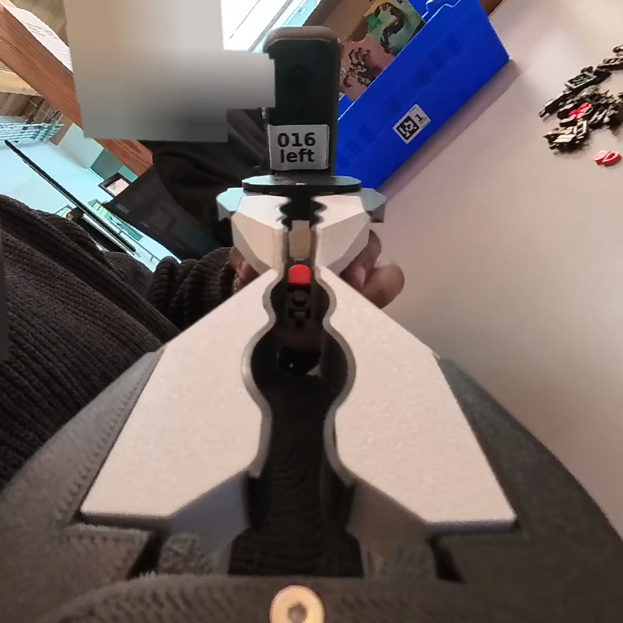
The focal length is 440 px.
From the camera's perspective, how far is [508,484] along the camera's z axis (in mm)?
70

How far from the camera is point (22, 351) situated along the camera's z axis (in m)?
0.210

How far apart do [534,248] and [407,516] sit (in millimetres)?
253

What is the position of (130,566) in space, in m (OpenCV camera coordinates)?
(-0.024, 0.033, 0.058)

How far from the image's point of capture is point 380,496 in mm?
67

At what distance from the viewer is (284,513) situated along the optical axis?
21.9 cm

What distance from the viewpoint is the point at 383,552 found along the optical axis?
0.237ft

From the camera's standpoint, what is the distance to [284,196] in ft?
0.830

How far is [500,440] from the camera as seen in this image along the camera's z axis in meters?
0.077

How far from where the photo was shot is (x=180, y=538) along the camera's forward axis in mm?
60

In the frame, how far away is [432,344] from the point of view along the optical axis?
292 mm

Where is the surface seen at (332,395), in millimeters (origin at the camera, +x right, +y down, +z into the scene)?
(13, 57, 300)

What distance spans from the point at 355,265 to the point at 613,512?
6.01 inches

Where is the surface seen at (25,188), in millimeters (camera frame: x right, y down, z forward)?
(-2807, -1191, 4255)
